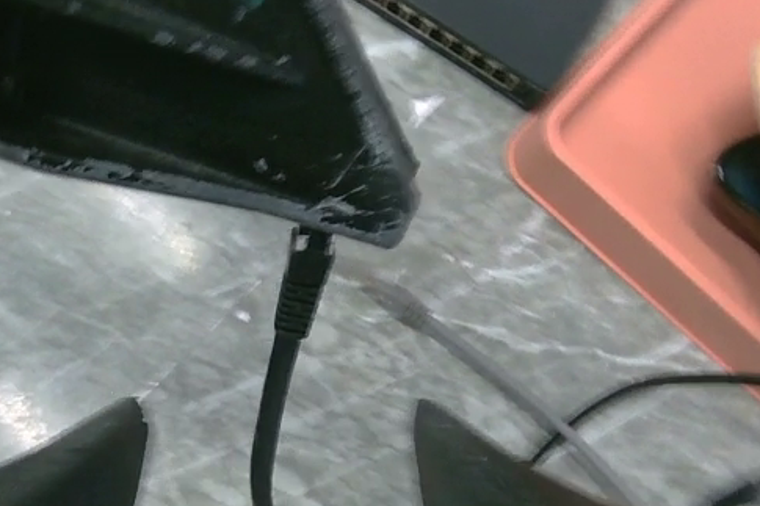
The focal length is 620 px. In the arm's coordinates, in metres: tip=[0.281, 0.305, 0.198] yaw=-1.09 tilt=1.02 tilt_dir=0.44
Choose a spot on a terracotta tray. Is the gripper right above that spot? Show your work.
Terracotta tray: pixel (616, 157)
Spot straight below the gripper: (268, 422)
Gap right in the picture ≈ 0.197 m
Gap up in the picture ≈ 0.150 m
Picture right, in the arm's axes = (cos(yaw), sin(yaw)) = (cos(-1.09), sin(-1.09)) = (0.462, -0.887)
Picture up, in the arm's axes = (-sin(yaw), cos(yaw)) = (0.887, 0.462)
Move = gap right × picture right + gap up × picture up = 0.197 × (0.462, -0.887) + 0.150 × (0.887, 0.462) = (0.224, -0.105) m
Goal = tip + move = (0.281, 0.305) + (0.224, -0.105) = (0.505, 0.200) m
Length of the move = √(0.224² + (-0.105)²) = 0.247 m
Lined up (within 0.02 m)? 0.247 ≥ 0.02, so no
